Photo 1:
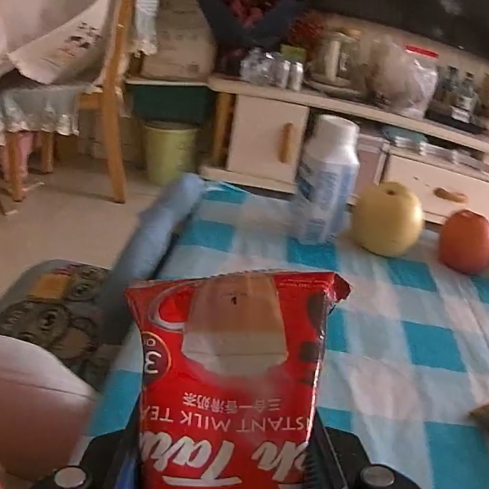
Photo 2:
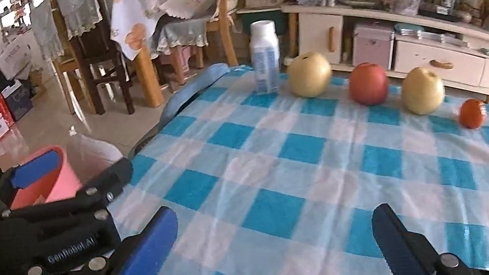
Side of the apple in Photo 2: right.
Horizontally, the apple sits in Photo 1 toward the right.
